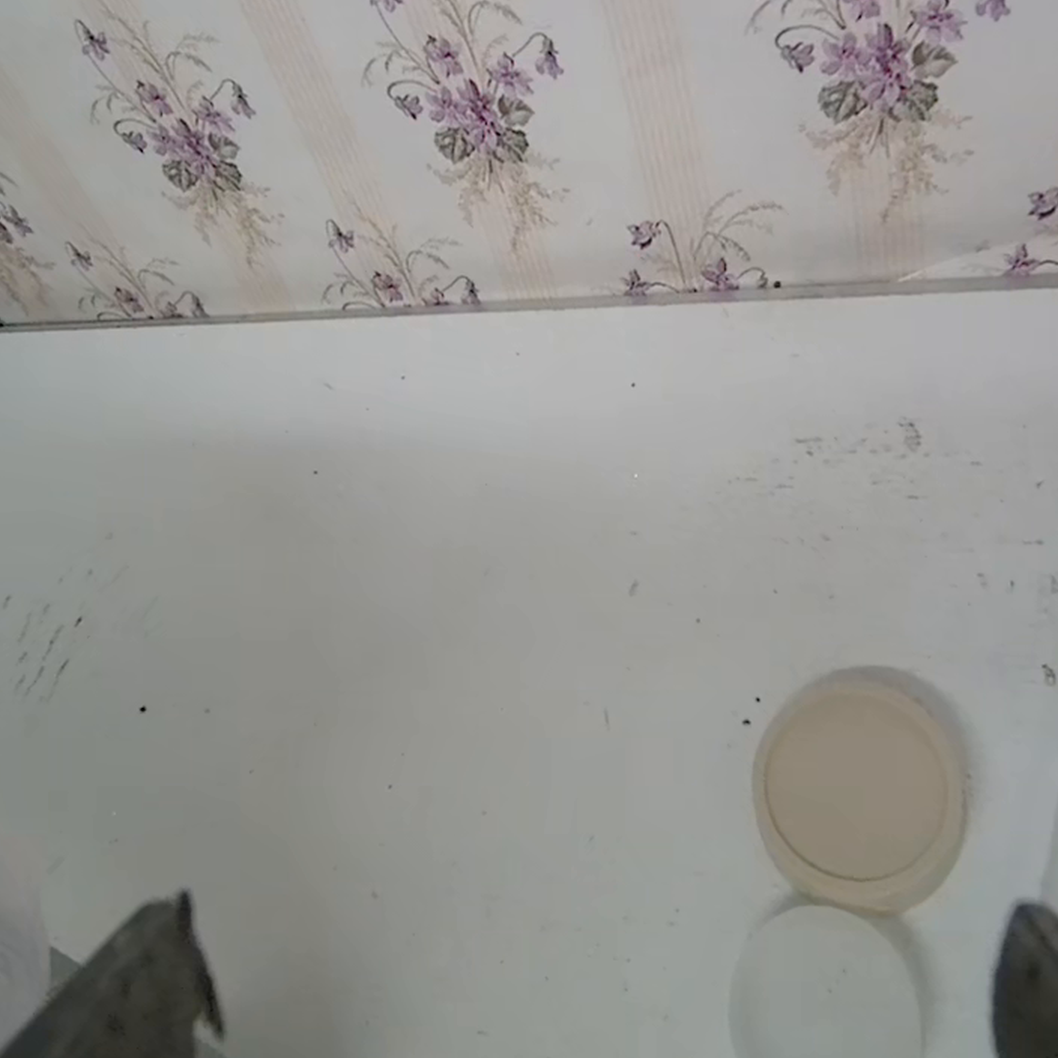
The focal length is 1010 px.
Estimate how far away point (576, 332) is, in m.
0.625
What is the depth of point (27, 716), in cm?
55.2
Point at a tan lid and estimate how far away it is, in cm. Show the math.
Pixel: (863, 768)
Edge pixels: (755, 790), (964, 790)
Apparent size = 964 - 755 = 209 px
True size ≈ 8.0 cm
Depth = focal length * true size / apparent size = 1010 * 8.0 / 209 = 38.7 cm
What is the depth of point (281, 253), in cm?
73.2
